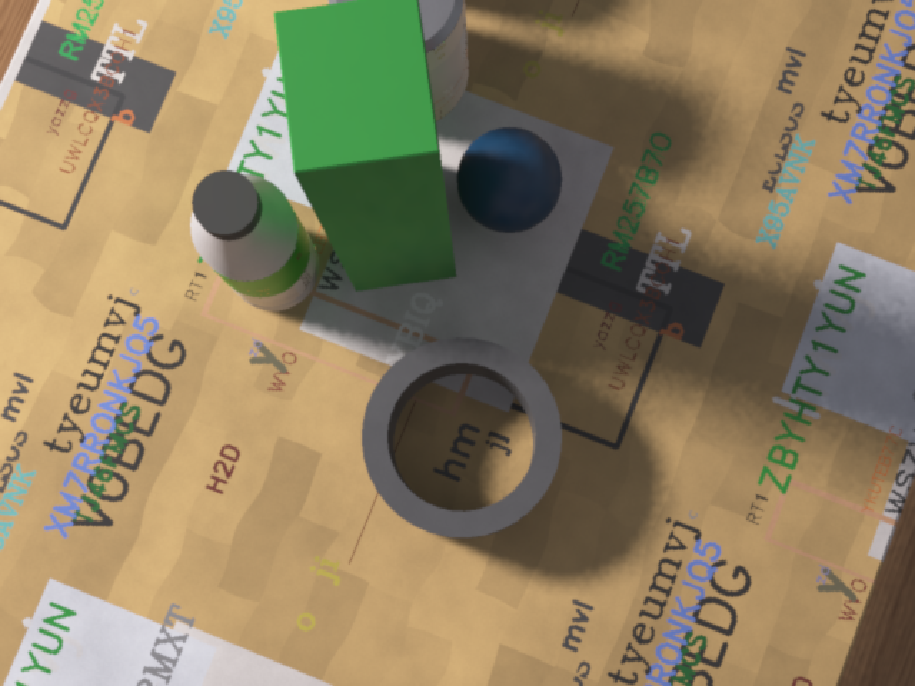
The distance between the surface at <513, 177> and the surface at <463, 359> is 3.8 in.
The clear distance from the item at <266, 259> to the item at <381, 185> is 0.7 in.
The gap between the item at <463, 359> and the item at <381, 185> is 1.6 in.
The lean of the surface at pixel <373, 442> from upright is 90°.
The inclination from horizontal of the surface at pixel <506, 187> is 23°.
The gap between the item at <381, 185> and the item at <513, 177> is 0.3 in.
